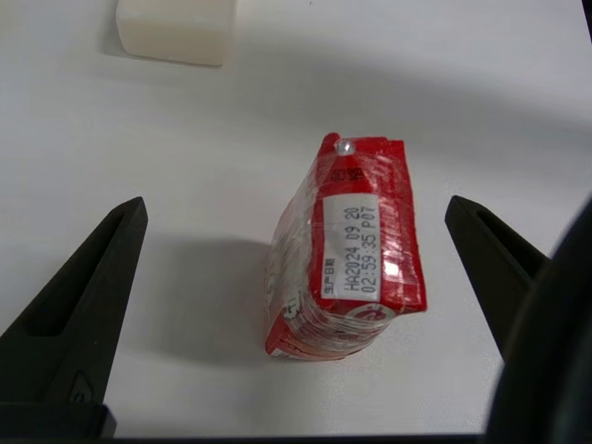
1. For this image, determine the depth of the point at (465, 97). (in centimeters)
24 centimeters
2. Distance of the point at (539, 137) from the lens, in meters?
0.24 meters
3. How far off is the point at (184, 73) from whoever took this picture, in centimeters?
22 centimeters
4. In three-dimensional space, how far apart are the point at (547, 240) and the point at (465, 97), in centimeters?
9 centimeters
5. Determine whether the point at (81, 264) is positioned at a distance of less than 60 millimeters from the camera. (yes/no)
no
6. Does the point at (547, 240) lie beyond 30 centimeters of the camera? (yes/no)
no
